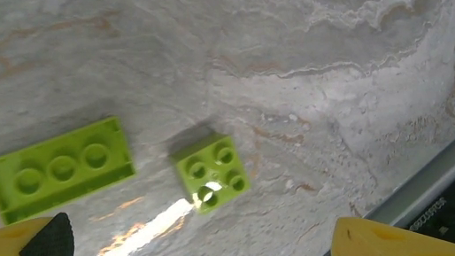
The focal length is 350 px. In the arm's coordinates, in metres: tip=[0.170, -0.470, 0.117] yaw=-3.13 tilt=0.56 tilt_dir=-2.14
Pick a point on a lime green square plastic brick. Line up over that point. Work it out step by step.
Lime green square plastic brick: at (212, 172)
Spot straight below the gripper: (139, 174)
Offset right in the picture ≈ 0.034 m
Offset up in the picture ≈ 0.003 m
Picture right, in the arm's axes = (cos(yaw), sin(yaw)) = (cos(-3.13), sin(-3.13)) = (-1.000, -0.012)
Picture up, in the arm's axes = (-sin(yaw), cos(yaw)) = (0.012, -1.000)
Move = offset right * picture right + offset up * picture up = 0.034 * (-1.000, -0.012) + 0.003 * (0.012, -1.000) = (-0.034, -0.003) m
New position = tip + move = (0.170, -0.470) + (-0.034, -0.003) = (0.136, -0.473) m
Length of the move = sqrt((-0.034)^2 + (-0.003)^2) = 0.034 m
Lined up before the move (within 0.02 m)? 0.034 >= 0.02, so no
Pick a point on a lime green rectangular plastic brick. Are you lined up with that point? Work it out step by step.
Lime green rectangular plastic brick: at (60, 166)
Spot straight below the gripper: (139, 174)
Offset right in the picture ≈ -0.039 m
Offset up in the picture ≈ 0.007 m
Picture right, in the arm's axes = (cos(yaw), sin(yaw)) = (cos(-3.13), sin(-3.13)) = (-1.000, -0.012)
Picture up, in the arm's axes = (-sin(yaw), cos(yaw)) = (0.012, -1.000)
Move = offset right * picture right + offset up * picture up = -0.039 * (-1.000, -0.012) + 0.007 * (0.012, -1.000) = (0.039, -0.007) m
New position = tip + move = (0.170, -0.470) + (0.039, -0.007) = (0.209, -0.477) m
Length of the move = sqrt(0.039^2 + (-0.007)^2) = 0.040 m
Lined up (within 0.02 m)? 0.040 >= 0.02, so no
